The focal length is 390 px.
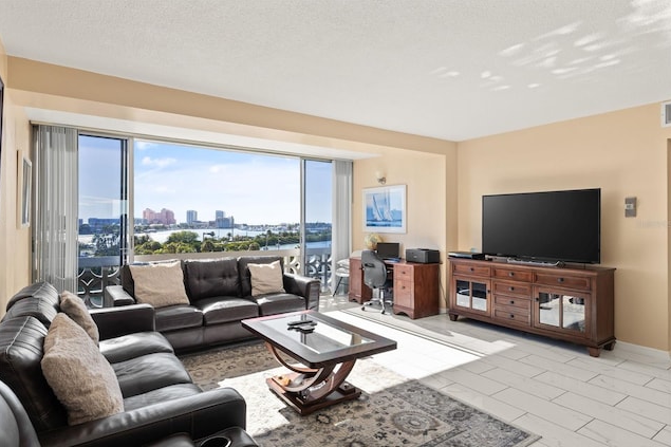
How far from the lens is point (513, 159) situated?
16.3 feet

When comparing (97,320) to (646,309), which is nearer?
(97,320)

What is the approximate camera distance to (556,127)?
4.53 meters

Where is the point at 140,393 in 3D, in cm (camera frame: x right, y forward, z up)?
(-106, 210, -92)

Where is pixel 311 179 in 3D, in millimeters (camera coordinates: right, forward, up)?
(-435, 6920, 793)

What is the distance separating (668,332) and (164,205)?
603 cm

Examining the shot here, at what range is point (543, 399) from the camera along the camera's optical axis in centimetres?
293

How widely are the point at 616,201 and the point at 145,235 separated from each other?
18.6 ft

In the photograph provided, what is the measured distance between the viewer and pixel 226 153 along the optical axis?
236 inches

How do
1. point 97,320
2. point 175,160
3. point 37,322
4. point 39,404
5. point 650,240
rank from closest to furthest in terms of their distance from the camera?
point 39,404
point 37,322
point 97,320
point 650,240
point 175,160

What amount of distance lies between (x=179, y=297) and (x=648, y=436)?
13.4ft

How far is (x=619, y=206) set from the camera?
4.05m

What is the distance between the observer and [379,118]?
4.38m

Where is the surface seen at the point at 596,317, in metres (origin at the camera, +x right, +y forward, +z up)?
(2.56, 3.80, -0.92)

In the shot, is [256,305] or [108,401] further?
[256,305]

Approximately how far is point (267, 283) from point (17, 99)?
2917 mm

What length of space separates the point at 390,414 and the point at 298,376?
0.81m

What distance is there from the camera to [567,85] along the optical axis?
10.8 ft

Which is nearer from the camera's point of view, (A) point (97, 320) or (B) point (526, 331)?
(A) point (97, 320)

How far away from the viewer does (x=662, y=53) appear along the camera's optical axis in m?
2.65

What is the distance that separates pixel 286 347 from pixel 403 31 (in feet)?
7.22

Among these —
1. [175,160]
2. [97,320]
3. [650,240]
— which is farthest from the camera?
[175,160]

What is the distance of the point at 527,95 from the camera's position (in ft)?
11.7
